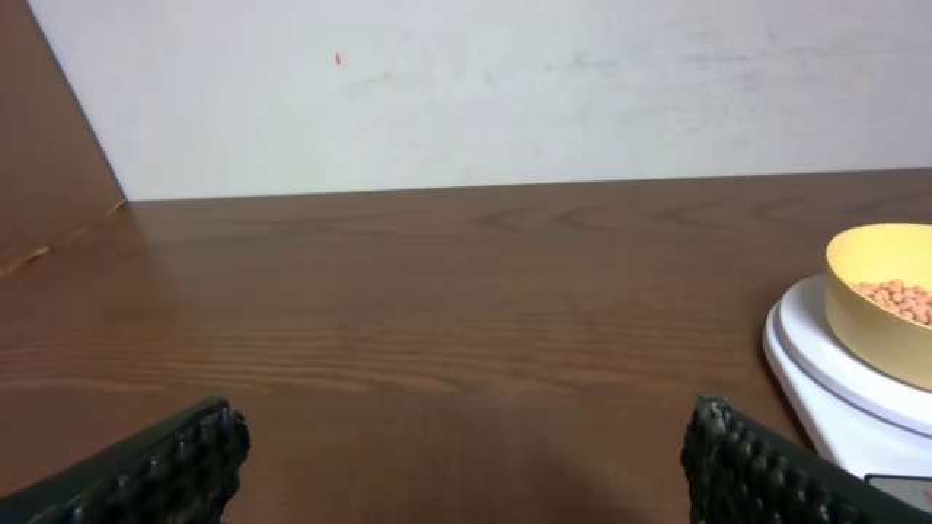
Left of the end effector or right of it, where's the bowl at (878, 253)? Tell me briefly.
=> Going by the photo, right.
Is the scale at (862, 412) right of the gripper or left of it? Tell me briefly.
=> Right, I think.
How much more forward travel do the fingers need to be level with the bowl at (878, 253) in m? Tell me briefly.
=> I'd say 0.20 m.
What's the depth of the scale at (862, 412) in this frame in m? Tell me briefly.
=> Close to 0.25 m.
